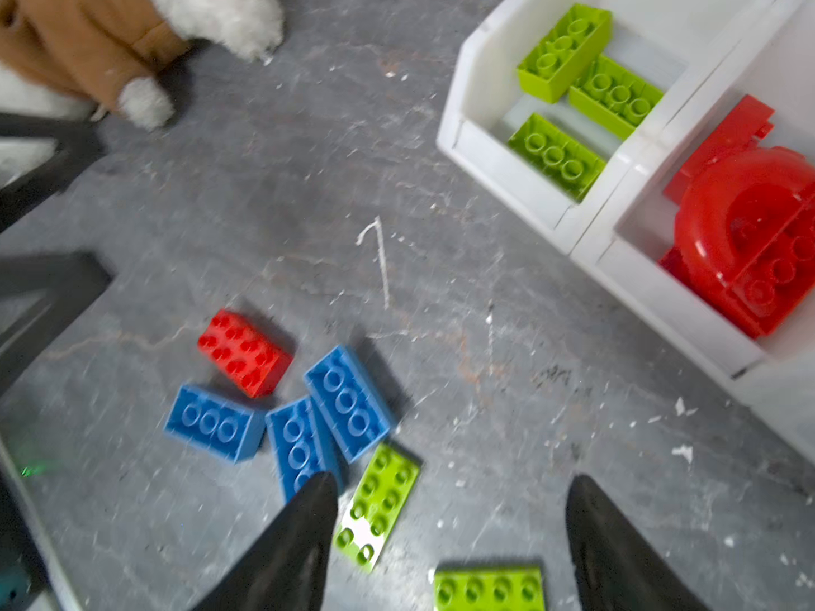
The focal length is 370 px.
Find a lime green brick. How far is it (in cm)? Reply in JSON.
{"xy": [611, 95], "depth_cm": 25.9}
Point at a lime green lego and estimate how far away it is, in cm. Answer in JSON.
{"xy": [581, 32], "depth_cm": 25.6}
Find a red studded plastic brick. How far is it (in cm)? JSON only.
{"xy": [238, 349], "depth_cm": 27.3}
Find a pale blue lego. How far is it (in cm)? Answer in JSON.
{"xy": [354, 409], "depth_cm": 24.5}
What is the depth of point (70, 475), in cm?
29.6
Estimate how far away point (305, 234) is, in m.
0.308
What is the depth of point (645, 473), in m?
0.225
